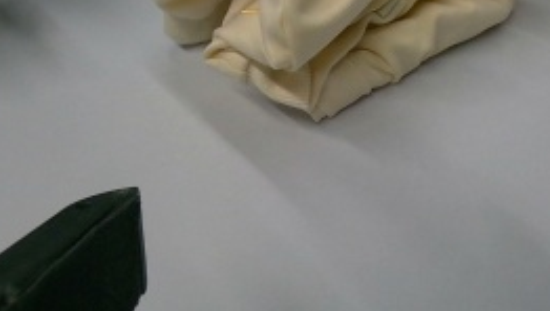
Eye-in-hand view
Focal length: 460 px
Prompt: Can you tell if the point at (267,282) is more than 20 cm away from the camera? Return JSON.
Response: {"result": false}

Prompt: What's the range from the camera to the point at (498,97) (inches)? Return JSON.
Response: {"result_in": 7.9}

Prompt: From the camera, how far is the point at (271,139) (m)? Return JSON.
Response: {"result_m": 0.218}

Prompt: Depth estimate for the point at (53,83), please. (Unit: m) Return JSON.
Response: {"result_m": 0.301}

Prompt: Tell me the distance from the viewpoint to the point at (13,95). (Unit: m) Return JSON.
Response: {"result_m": 0.302}

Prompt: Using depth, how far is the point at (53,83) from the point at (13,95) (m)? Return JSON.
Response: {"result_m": 0.025}

